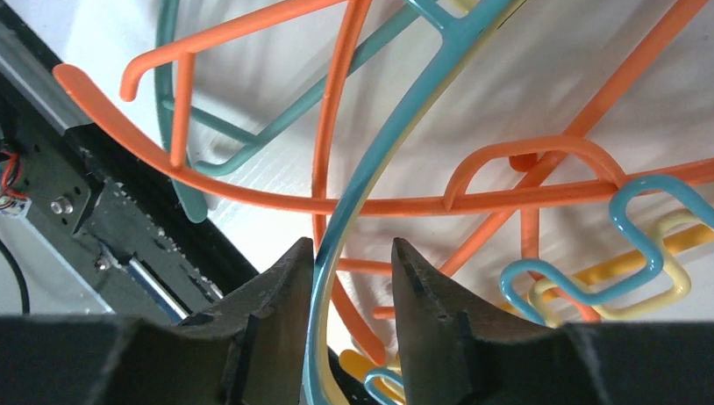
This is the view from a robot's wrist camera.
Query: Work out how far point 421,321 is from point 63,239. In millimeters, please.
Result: 335 mm
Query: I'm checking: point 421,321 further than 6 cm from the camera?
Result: yes
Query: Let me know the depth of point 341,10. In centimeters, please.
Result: 16.0 cm
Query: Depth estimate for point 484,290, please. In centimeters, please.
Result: 18.7 cm
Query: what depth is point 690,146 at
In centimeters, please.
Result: 13.4 cm
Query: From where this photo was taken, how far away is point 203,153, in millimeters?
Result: 219 mm
